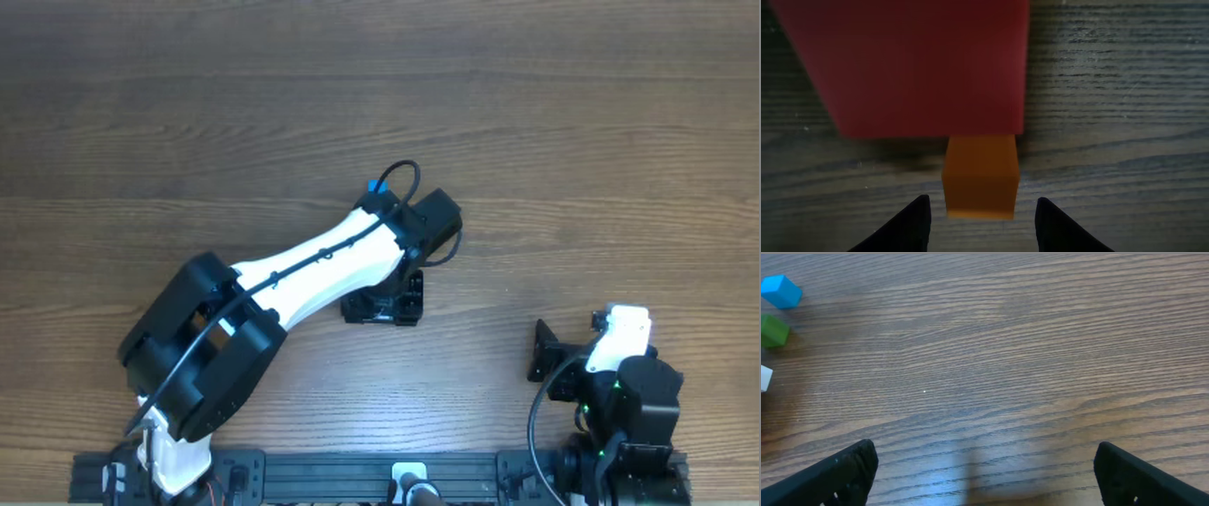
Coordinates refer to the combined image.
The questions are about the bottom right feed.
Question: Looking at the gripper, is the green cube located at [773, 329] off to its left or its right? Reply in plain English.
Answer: In this image, the green cube located at [773, 329] sits on the gripper's left.

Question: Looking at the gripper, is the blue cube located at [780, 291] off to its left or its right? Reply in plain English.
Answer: In this image, the blue cube located at [780, 291] sits on the gripper's left.

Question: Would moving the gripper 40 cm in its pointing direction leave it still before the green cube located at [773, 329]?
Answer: no

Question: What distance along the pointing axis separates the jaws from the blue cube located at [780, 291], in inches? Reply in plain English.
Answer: To be level with the blue cube located at [780, 291], the gripper must still advance 8.5 in.

